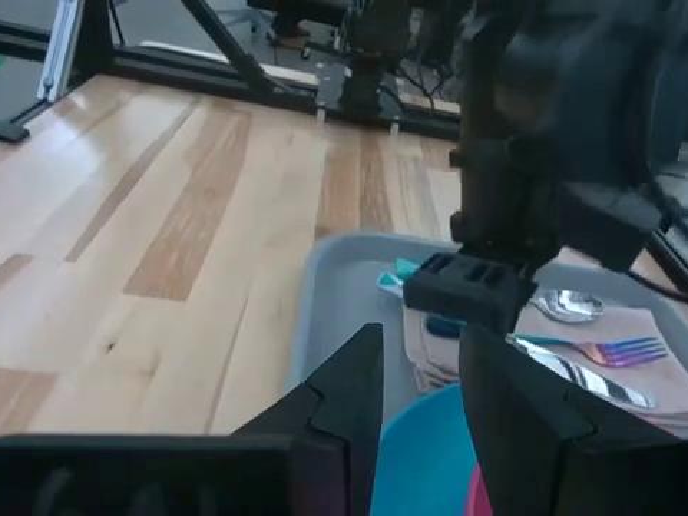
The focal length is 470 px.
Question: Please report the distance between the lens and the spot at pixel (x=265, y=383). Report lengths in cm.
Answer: 31.1 cm

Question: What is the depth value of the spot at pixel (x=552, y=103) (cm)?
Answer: 17.2 cm

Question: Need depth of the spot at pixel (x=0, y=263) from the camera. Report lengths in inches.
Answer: 14.0 in

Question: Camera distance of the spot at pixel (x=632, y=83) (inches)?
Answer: 6.6 in

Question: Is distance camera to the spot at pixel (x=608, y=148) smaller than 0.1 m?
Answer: No

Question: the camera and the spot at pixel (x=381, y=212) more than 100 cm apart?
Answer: No

